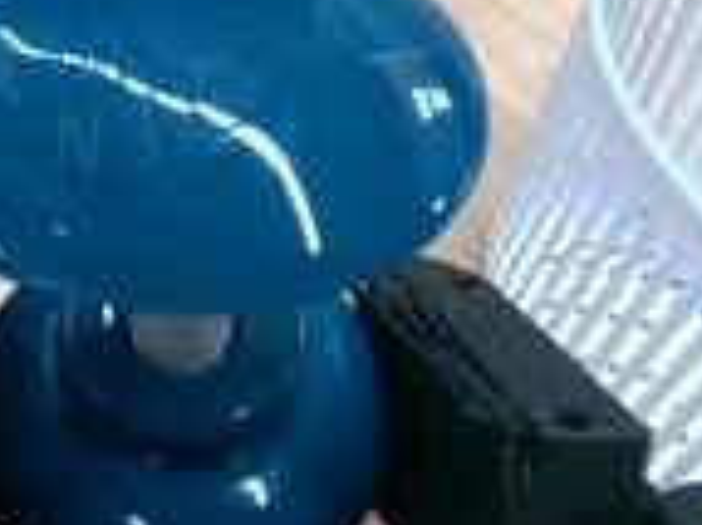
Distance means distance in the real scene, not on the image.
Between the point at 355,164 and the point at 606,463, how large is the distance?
0.029 m

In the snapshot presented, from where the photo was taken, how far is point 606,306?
0.831 feet

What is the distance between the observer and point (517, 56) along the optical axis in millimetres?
381

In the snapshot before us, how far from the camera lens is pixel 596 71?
23.9 centimetres

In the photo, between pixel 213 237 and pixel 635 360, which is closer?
pixel 213 237

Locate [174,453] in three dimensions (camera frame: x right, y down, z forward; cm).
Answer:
(-1.3, 1.4, 7.7)

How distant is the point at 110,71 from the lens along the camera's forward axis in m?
0.059

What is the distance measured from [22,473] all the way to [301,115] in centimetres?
3.8

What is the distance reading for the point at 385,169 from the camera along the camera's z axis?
0.063m

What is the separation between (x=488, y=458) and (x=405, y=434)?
0.014 m

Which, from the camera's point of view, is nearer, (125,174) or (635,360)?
(125,174)

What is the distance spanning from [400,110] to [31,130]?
2.1 centimetres

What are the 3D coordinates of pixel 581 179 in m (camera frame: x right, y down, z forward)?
(0.047, -0.018, 0.250)

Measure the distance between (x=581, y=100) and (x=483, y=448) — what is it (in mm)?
178

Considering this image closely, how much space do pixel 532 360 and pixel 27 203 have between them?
0.044 metres

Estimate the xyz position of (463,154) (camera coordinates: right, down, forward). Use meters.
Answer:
(0.006, -0.006, 0.067)

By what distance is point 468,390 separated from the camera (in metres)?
0.083

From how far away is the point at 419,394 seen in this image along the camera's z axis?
8.9 cm

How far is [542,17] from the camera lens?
39.4cm

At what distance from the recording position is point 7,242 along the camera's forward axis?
0.059 m
